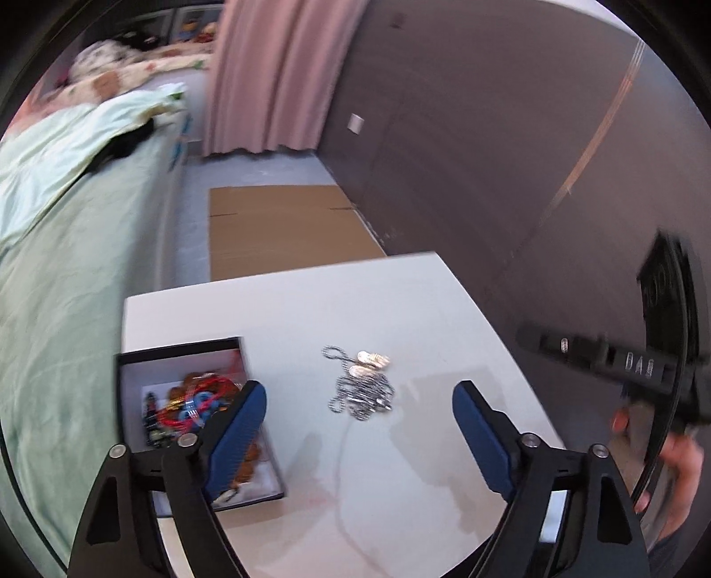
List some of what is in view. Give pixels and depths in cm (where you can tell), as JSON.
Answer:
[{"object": "silver chain", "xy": [361, 392]}, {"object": "bed", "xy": [66, 290]}, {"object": "black box", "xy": [133, 355], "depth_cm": 14.7}]

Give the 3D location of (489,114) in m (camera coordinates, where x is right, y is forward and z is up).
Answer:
(0.384, 0.579, 0.567)

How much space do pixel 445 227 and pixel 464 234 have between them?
0.275 ft

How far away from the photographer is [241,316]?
0.867 ft

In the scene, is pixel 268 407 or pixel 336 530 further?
pixel 268 407

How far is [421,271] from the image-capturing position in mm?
395

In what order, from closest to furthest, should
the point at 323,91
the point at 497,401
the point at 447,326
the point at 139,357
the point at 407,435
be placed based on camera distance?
the point at 139,357 < the point at 407,435 < the point at 497,401 < the point at 447,326 < the point at 323,91

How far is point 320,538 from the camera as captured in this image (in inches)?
6.30

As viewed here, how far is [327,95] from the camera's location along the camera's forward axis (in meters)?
1.22

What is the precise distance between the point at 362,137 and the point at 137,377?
1315 mm

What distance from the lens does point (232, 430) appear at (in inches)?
3.10

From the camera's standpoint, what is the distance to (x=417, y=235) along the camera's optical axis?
0.96 m

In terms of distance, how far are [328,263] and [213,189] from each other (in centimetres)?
72.0

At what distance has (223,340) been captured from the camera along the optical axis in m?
0.18

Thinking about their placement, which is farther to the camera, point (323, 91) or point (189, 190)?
point (323, 91)

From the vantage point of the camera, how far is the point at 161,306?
0.775 ft

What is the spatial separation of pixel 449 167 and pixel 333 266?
0.66 m

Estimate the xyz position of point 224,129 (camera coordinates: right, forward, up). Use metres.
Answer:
(-0.727, 1.129, 0.984)
